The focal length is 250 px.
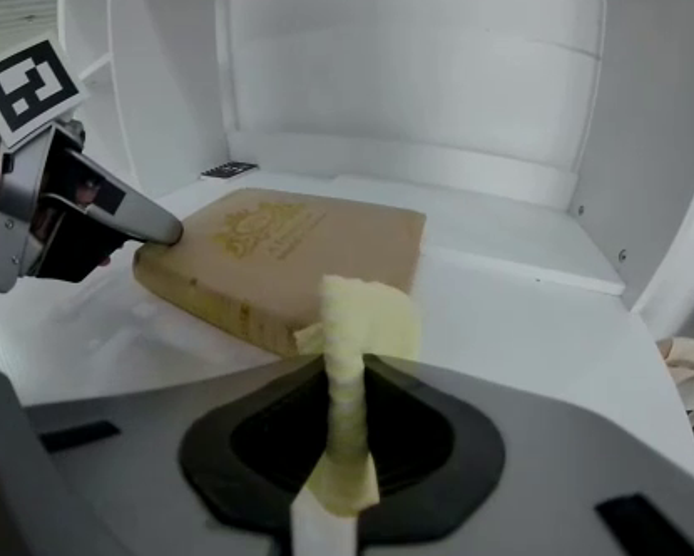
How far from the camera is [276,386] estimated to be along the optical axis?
0.263ft

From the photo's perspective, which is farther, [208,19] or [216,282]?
[208,19]

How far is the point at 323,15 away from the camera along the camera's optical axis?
29.7cm

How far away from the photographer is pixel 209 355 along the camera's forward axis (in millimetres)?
161

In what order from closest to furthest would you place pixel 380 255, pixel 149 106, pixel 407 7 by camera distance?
pixel 380 255 → pixel 407 7 → pixel 149 106

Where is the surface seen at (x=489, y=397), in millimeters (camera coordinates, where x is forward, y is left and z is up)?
(67, -41, -37)

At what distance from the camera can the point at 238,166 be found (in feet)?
1.58

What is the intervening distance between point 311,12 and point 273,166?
1.029 ft

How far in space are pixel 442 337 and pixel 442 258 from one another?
9.9 centimetres

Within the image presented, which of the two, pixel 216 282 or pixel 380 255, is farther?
pixel 380 255

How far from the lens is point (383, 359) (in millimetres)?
102

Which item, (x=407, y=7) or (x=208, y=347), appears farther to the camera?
(x=407, y=7)

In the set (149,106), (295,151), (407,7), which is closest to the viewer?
(407,7)

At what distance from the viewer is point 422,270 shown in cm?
23.7

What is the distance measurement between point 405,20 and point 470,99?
17.0cm

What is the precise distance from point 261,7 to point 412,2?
0.30m

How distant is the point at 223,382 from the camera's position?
0.08m

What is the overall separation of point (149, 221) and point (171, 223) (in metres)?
0.02

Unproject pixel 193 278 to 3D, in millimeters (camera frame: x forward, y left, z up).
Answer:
(161, 106, -3)

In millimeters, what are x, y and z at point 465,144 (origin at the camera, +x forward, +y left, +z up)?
(362, -203, 219)

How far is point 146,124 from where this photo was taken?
1.005 ft

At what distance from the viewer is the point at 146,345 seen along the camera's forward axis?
161 mm

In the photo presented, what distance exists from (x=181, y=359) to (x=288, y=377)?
0.12 meters
